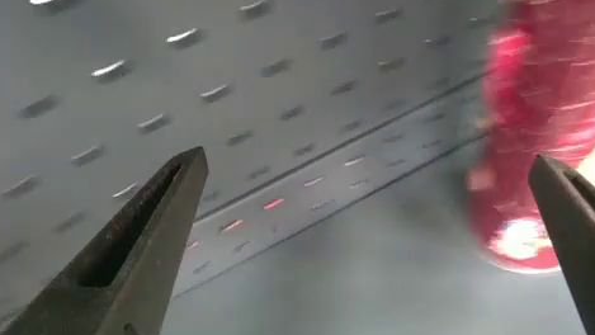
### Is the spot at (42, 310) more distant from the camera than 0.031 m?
yes

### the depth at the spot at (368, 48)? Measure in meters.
roughly 0.174 m

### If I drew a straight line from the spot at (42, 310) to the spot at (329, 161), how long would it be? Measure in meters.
roughly 0.153 m

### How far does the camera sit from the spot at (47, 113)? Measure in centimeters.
roughly 14.0 cm

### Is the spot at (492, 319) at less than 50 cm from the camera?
yes

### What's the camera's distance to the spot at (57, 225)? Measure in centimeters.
roughly 17.1 cm

